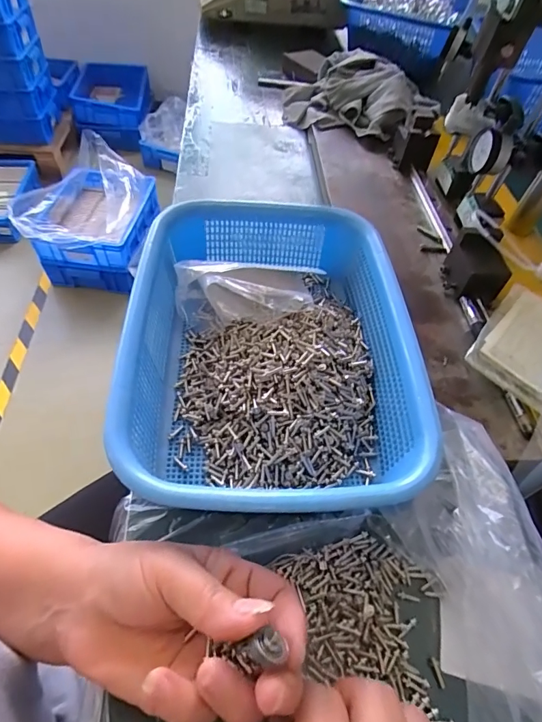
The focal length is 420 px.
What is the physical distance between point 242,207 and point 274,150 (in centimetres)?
27.4

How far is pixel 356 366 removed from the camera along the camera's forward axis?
347 mm

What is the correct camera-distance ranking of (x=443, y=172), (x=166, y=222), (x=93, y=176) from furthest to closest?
(x=93, y=176)
(x=443, y=172)
(x=166, y=222)

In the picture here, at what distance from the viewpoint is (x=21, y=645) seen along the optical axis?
0.23 m

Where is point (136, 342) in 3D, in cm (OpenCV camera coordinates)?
(-9.6, -1.3, 30.0)

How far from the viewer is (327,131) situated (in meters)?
0.61

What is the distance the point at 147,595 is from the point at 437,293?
36.5cm

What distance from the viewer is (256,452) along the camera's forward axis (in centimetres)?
30.6

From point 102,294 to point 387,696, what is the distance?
57.31 inches

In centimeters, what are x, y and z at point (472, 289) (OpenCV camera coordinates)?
(19.9, -7.1, 41.6)

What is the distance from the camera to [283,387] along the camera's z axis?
1.034 feet

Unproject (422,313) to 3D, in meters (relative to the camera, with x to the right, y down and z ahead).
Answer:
(0.147, -0.046, 0.407)

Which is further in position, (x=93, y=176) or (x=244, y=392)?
(x=93, y=176)

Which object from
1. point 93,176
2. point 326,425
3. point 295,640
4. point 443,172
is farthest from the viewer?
point 93,176

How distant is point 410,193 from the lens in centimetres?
53.2

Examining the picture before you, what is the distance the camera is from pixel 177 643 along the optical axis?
0.725 feet

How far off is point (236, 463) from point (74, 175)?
1525mm

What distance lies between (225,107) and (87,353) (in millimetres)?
897

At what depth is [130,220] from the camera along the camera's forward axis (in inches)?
54.12

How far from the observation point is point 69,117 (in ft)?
6.56

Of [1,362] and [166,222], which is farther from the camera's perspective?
[1,362]

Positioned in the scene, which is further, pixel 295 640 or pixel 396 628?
pixel 396 628

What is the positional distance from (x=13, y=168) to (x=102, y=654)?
1973mm
